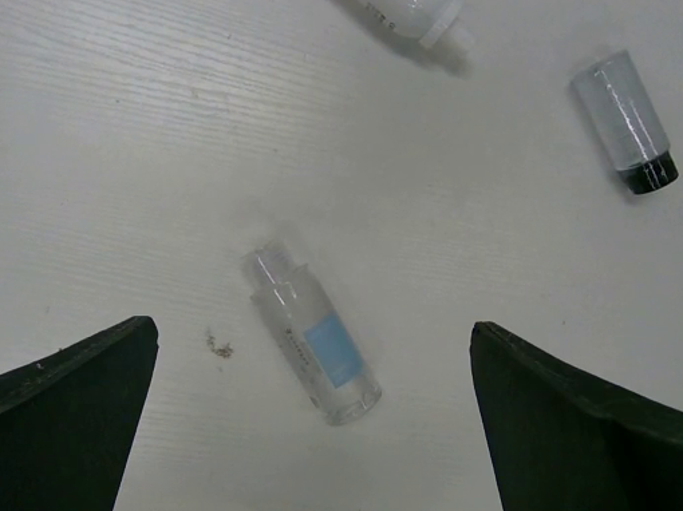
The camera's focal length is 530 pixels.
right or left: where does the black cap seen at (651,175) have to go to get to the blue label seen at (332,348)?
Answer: left
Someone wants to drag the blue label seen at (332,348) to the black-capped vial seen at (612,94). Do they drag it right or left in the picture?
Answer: right
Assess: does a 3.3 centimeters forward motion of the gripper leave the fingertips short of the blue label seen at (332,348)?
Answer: yes
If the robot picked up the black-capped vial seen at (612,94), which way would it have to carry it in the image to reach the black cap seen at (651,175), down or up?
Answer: down
